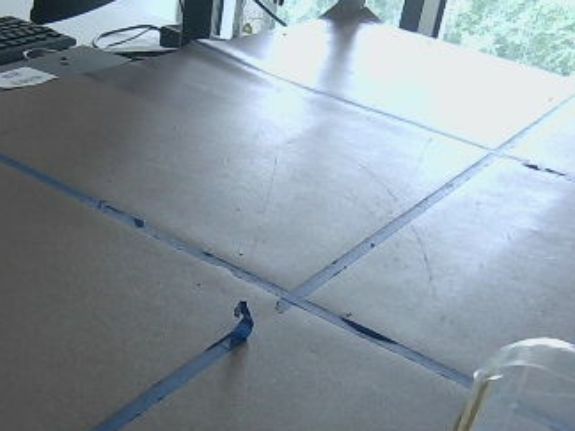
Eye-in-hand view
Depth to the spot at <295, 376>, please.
around 18.4 inches

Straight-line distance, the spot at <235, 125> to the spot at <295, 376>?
around 16.2 inches

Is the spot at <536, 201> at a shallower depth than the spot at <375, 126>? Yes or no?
yes

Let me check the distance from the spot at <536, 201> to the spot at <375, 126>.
around 7.8 inches

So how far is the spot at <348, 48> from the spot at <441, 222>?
around 21.7 inches

